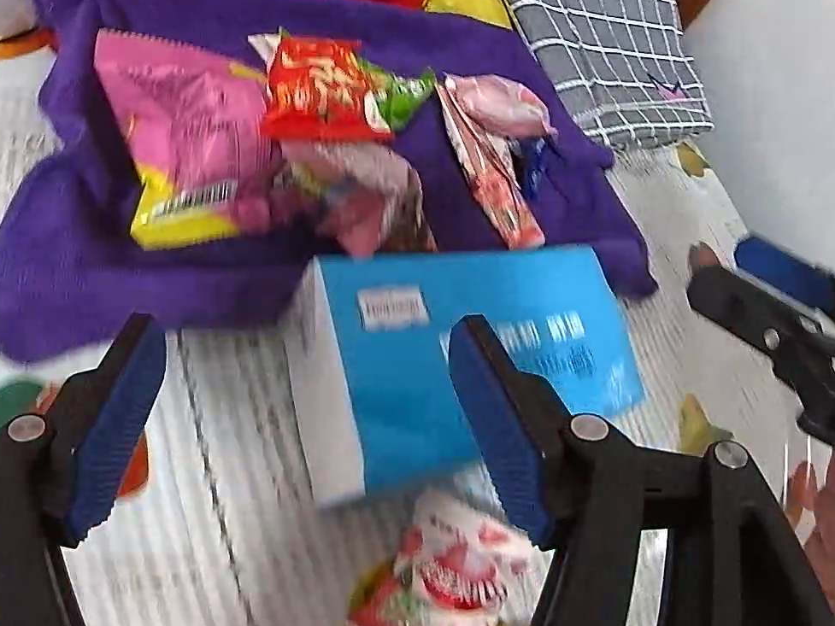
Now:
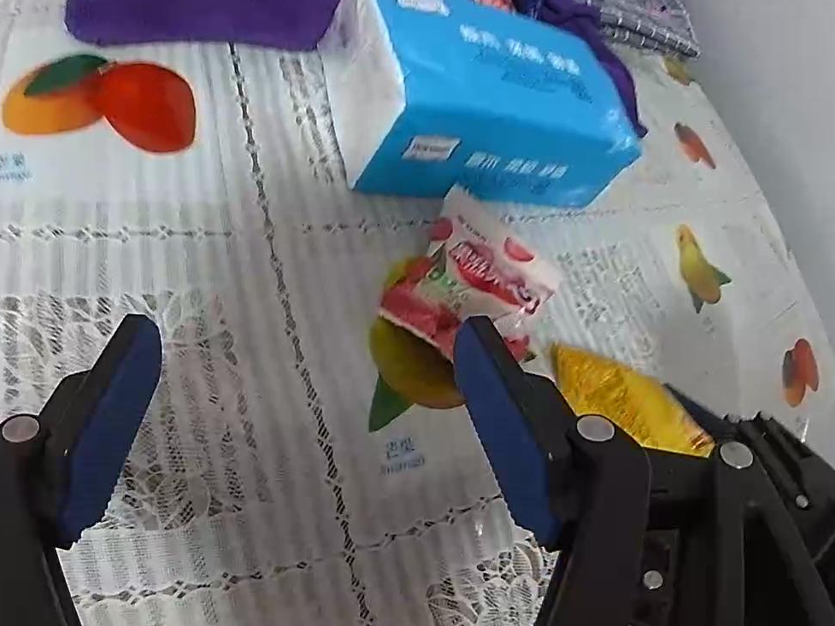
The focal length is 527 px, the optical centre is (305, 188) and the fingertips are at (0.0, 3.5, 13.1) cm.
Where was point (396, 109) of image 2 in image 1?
[356, 475]
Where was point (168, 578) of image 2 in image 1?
out of view
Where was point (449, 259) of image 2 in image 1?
[417, 575]
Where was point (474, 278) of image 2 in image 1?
[441, 593]
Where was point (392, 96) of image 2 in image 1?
[351, 463]
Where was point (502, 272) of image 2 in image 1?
[472, 574]
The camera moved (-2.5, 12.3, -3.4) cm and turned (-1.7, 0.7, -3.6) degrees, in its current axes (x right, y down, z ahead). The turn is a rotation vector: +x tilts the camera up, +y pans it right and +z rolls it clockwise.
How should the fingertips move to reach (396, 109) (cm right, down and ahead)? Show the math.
In image 1: (356, 475)
Lens distortion: too large to triangulate
Depth ≈ 19.1 cm
Right of the camera = (x − centre x) × depth / focal length = (396 − 305) × 19.1 / 527 = 3.3 cm
Down from the camera = (y − centre y) × depth / focal length = (109 − 188) × 19.1 / 527 = -2.9 cm
Offset = (right, down, depth) − fingertips = (3.3, -2.9, 19.1) − (0.0, 3.5, 13.1) = (3.3, -6.4, 6.0) cm
Between the fingers? no
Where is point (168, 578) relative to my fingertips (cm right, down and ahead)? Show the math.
In image 1: out of view, so can't triangulate
Depth ≈ 11.8 cm
Right of the camera ≈ -4.0 cm
Down from the camera ≈ 11.3 cm
Offset = (right, down, depth) − fingertips = (-4.0, 11.3, 11.8) − (0.0, 3.5, 13.1) = (-4.0, 7.8, -1.3) cm
Between the fingers? no
